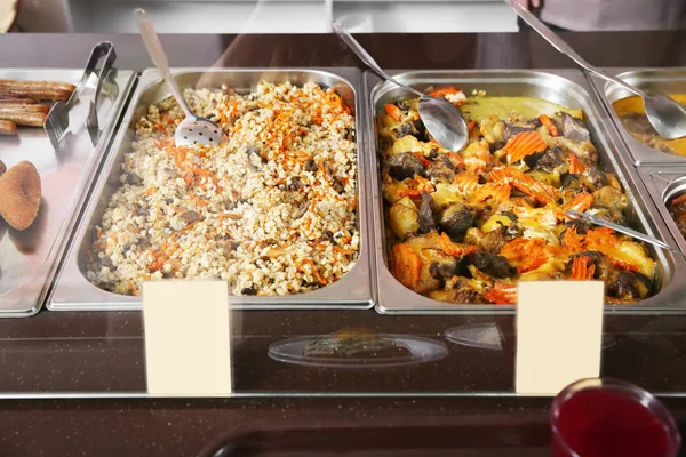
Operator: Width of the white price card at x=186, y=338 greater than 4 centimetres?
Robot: yes
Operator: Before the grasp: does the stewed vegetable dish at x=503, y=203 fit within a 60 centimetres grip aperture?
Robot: yes
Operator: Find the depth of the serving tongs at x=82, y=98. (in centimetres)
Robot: about 135 centimetres
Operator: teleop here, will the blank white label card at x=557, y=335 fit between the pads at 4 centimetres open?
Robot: no
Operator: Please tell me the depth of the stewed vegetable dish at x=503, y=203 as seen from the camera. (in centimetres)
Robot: about 122 centimetres
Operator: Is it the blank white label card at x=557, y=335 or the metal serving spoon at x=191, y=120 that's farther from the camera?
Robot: the metal serving spoon
